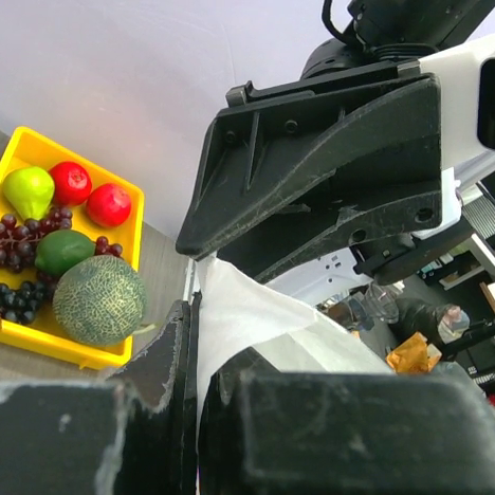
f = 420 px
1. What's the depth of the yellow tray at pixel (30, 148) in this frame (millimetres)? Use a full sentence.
The yellow tray at pixel (30, 148) is at a depth of 706 mm.
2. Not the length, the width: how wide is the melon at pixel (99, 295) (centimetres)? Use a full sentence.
A grasp on the melon at pixel (99, 295) requires a jaw opening of about 11.3 cm.
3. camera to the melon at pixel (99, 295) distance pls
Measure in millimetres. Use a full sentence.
The camera is separated from the melon at pixel (99, 295) by 498 mm.
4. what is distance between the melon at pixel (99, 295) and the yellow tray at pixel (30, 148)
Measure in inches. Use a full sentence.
The distance from the melon at pixel (99, 295) to the yellow tray at pixel (30, 148) is 14.0 in.
